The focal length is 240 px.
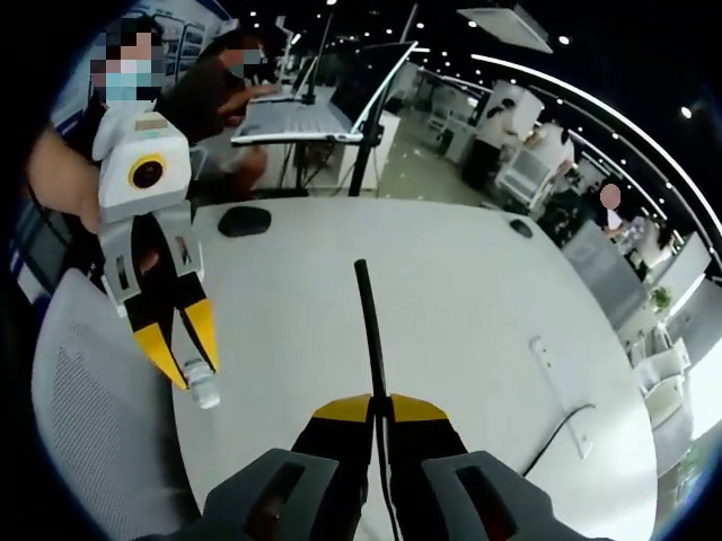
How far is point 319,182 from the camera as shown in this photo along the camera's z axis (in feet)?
6.29

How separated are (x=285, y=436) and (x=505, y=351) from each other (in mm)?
366

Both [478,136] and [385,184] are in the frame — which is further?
[478,136]

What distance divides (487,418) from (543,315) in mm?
327

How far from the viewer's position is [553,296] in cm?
52.4

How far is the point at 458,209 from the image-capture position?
669mm

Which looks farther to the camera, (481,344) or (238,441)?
(481,344)

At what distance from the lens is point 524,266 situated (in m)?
0.57

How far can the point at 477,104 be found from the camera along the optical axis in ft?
12.53

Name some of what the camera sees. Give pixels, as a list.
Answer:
- black cable (369, 327)

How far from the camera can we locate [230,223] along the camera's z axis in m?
0.35

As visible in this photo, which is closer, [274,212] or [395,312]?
[395,312]

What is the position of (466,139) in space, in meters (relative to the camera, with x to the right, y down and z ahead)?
(1.513, -2.262, 3.131)

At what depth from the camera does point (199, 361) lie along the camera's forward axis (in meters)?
0.12

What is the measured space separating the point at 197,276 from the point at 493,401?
39.0cm

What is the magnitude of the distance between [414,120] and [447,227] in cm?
479.7

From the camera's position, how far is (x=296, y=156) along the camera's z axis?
155.5cm

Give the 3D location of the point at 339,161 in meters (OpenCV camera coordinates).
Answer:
(-0.287, -1.033, 1.889)
